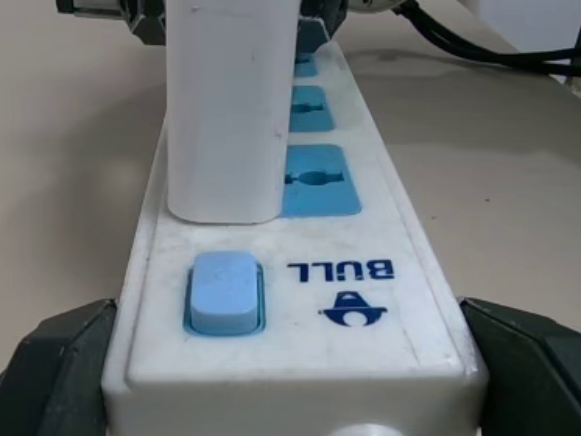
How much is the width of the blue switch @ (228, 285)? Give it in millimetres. 12 mm, roughly.
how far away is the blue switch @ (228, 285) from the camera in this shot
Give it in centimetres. 9.8 cm from the camera.
